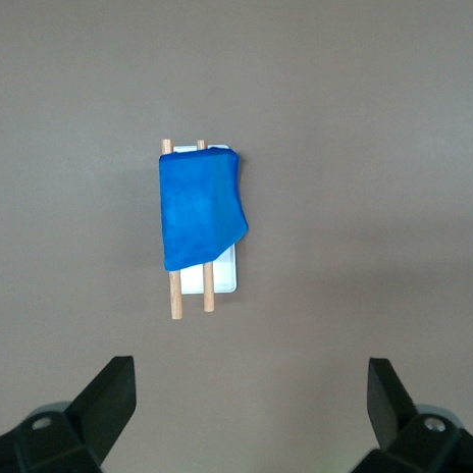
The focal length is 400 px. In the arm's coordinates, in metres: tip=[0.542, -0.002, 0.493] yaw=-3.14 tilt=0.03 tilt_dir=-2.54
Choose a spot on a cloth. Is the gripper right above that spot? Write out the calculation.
Cloth: pixel (204, 220)
Going straight down, the gripper lands at: (262, 249)
Gap right in the image ≈ -0.077 m
Gap up in the image ≈ 0.054 m
Image right, in the arm's axes = (cos(yaw), sin(yaw)) = (cos(-3.14), sin(-3.14)) = (-1.000, -0.002)
Image up, in the arm's axes = (-sin(yaw), cos(yaw)) = (0.002, -1.000)
Move = gap right × image right + gap up × image up = -0.077 × (-1.000, -0.002) + 0.054 × (0.002, -1.000) = (0.077, -0.054) m
Target = tip + move = (0.542, -0.002) + (0.077, -0.054) = (0.619, -0.056) m
Length of the move = √(0.077² + (-0.054)²) = 0.094 m
Lined up (within 0.02 m)? 0.094 ≥ 0.02, so no
